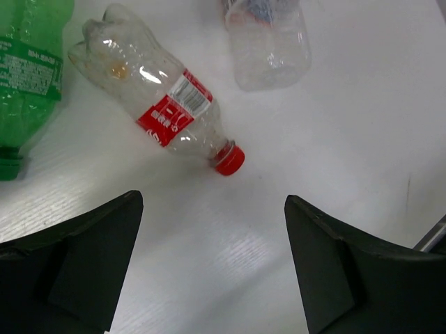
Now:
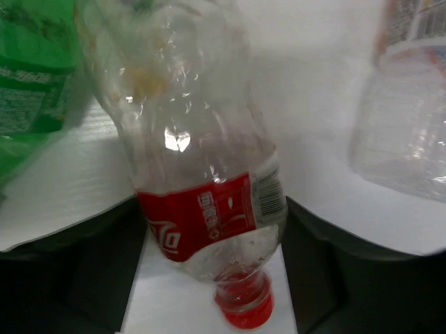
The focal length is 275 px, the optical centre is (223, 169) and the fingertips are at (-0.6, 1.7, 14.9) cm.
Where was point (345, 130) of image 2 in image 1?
[227, 69]
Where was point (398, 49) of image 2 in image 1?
[229, 15]
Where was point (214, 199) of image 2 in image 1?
[159, 112]
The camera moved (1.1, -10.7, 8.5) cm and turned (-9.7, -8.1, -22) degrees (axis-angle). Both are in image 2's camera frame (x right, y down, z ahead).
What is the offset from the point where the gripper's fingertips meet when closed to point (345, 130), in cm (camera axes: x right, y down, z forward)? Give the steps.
Match in image 1: (227, 69)
Lens distortion: small
Without the rotation = (227, 69) rotated by (9.7, 8.1, 22) degrees = (318, 28)
Disparity in y = 28 − 130 = -102 px
Pixels from centre = 28 − 169 = -141 px
Depth = (focal length × move down − pixels from centre × move ahead) / disparity = (275 × (-10.7) − (-141) × 8.5) / (-102) = (-2942.5 − (-1198.5)) / (-102) = -1744 / (-102) = 17.1 cm
Right of the camera = (x − centre x) × depth / focal length = (345 − 223) × 17.1 / 275 = 7.6 cm
Down from the camera = (y − centre y) × depth / focal length = (130 − 169) × 17.1 / 275 = -2.4 cm
From the fingertips = (right, down, depth) − fingertips = (7.6, -2.4, 17.1) − (-0.6, 1.7, 14.9) = (8.2, -4.1, 2.2) cm
Would the fingertips close on that exact spot? no
